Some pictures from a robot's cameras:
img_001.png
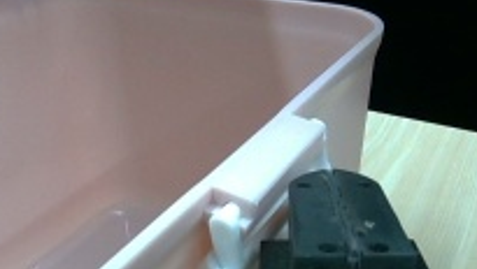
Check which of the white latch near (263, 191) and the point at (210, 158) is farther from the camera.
the point at (210, 158)
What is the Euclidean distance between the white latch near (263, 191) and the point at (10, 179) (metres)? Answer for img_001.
about 0.192 meters
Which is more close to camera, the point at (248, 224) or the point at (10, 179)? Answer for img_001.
the point at (248, 224)
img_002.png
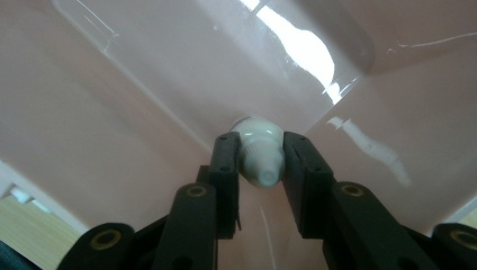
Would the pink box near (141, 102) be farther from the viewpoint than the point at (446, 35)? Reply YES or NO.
YES
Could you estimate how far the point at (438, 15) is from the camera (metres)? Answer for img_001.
about 0.819 meters
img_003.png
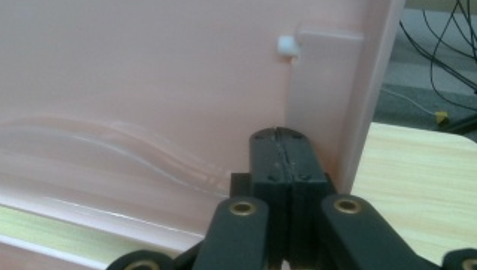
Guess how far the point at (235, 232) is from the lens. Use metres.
about 0.063 meters
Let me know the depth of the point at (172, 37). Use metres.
about 0.134 meters
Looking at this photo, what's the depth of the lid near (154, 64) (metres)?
about 0.145 meters
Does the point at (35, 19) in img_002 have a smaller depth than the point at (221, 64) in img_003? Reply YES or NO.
NO
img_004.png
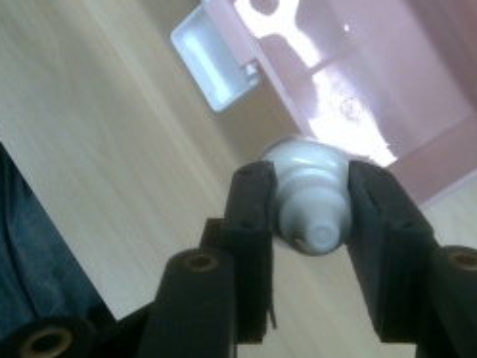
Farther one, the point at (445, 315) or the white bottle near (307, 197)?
the white bottle near (307, 197)
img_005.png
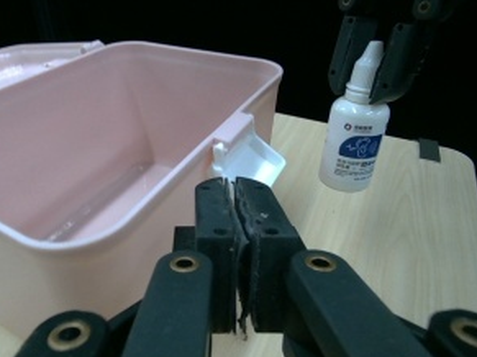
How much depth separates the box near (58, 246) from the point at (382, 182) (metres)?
about 0.264 meters
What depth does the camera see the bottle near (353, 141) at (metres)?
about 0.207 meters
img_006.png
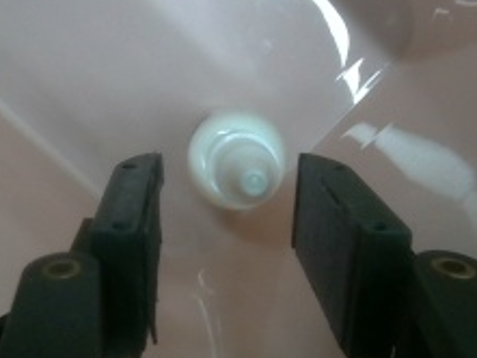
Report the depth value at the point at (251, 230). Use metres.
about 0.194 meters
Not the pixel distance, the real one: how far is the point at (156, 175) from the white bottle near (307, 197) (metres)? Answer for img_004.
about 0.230 meters
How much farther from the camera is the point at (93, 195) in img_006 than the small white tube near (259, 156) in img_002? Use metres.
0.092 meters
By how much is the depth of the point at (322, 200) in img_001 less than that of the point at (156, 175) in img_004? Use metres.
0.223 meters
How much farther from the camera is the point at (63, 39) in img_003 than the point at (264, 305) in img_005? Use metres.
0.076 meters
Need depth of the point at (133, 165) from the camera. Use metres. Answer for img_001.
about 0.292 meters
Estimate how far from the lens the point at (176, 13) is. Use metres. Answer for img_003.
about 0.127 meters
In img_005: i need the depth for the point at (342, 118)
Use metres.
about 0.206 meters
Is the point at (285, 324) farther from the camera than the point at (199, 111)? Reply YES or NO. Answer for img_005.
NO
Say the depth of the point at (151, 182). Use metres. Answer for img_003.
about 0.171 meters
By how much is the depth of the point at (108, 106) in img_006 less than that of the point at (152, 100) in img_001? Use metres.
0.085 meters
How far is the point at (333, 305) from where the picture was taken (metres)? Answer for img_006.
about 0.084 meters
